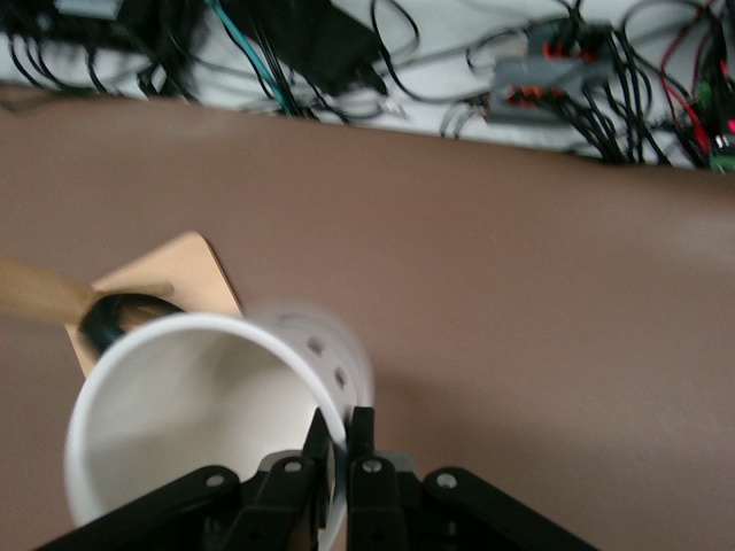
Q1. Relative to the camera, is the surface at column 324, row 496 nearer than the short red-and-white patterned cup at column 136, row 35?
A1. No short red-and-white patterned cup visible.

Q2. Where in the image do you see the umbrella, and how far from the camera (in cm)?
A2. Not in the image.

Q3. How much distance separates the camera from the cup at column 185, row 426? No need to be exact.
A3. 19 cm.

